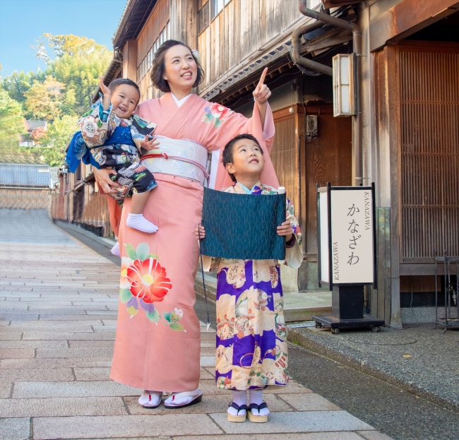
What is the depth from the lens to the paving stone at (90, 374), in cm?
477.7
